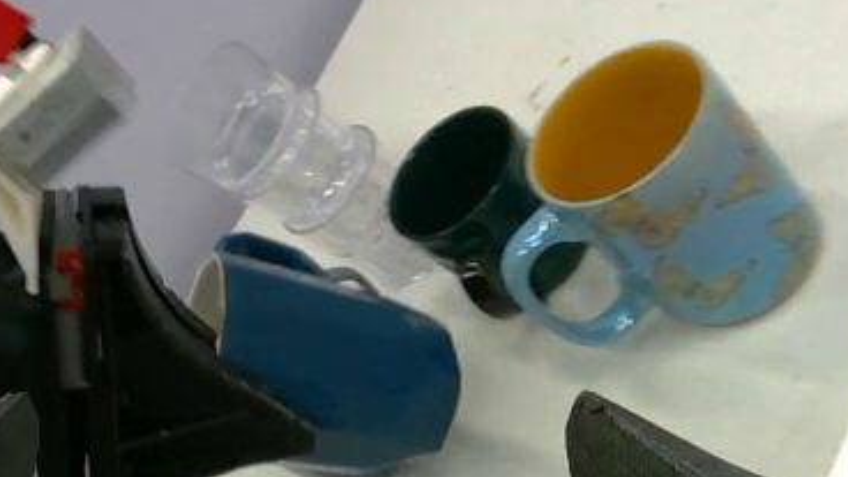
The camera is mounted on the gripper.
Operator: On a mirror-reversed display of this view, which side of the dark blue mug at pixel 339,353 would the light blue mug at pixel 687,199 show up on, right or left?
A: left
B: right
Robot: A
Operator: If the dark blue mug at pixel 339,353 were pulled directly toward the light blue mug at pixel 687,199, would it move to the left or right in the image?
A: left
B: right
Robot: B
